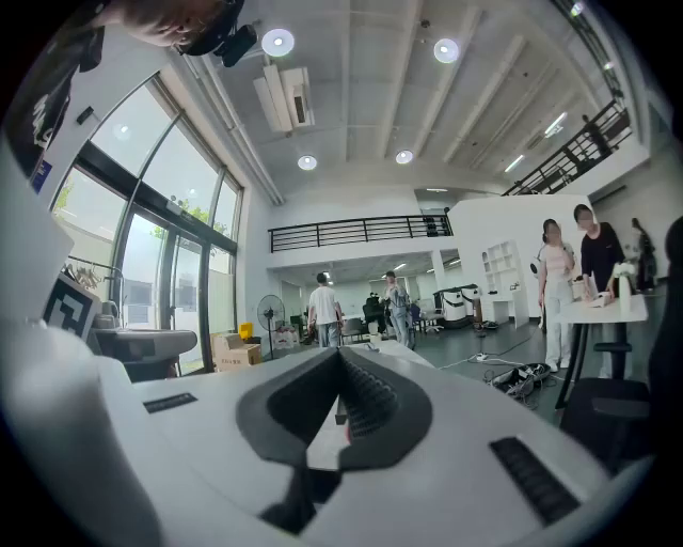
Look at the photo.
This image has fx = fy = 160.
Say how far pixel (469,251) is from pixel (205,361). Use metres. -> 6.468 m
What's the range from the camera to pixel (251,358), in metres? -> 2.202 m
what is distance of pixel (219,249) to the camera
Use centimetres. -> 295.7 cm
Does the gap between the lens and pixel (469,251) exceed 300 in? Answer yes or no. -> No
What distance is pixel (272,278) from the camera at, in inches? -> 189.8 in
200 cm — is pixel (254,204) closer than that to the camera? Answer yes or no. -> No
